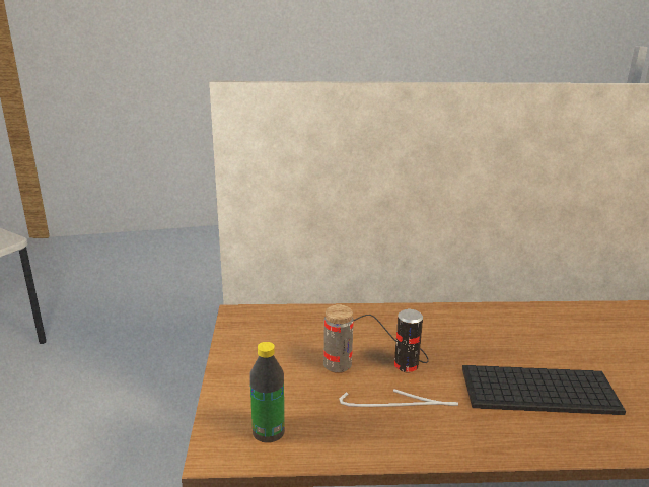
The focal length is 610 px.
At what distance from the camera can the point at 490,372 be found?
1.304 meters

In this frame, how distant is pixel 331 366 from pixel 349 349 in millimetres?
56

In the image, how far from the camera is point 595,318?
1.545 meters

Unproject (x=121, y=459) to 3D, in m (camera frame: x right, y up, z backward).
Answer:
(-0.642, -0.681, -1.924)

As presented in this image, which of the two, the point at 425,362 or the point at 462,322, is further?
the point at 462,322

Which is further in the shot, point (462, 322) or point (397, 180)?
point (397, 180)

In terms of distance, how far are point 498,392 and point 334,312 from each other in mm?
372

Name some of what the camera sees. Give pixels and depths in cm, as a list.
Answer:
- keyboard (541, 390): 125.4 cm
- bottle (267, 396): 108.4 cm
- can (408, 340): 128.9 cm

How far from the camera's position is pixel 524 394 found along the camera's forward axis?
1.241 metres

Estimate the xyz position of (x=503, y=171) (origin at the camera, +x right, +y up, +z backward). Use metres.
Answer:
(0.476, 0.190, -1.620)

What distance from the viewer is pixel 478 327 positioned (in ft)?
4.918

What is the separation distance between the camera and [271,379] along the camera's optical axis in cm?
107.5

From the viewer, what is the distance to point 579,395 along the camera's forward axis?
48.84 inches

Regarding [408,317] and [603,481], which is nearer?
[408,317]

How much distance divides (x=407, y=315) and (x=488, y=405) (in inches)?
9.49

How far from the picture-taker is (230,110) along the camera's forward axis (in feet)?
4.988

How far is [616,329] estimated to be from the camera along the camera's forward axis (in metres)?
1.499

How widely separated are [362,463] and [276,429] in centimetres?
16.8
